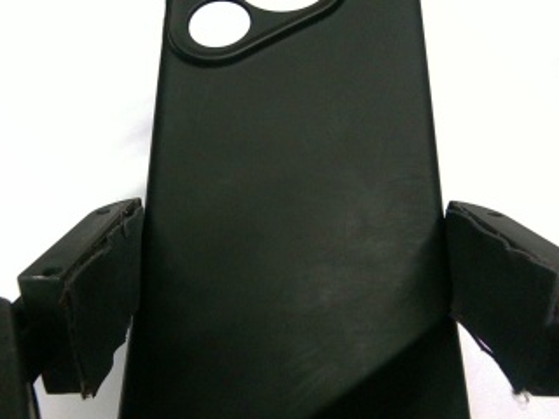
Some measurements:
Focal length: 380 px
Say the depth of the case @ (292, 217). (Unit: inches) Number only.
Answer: 3.4
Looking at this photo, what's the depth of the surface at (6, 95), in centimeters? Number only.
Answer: 20.1
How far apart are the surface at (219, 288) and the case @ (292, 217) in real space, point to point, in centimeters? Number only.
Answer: 2.3
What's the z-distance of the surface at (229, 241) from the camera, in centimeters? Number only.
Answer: 8.4
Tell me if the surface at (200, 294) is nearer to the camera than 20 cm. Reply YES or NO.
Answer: YES.
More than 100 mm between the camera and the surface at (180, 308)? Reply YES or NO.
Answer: NO.
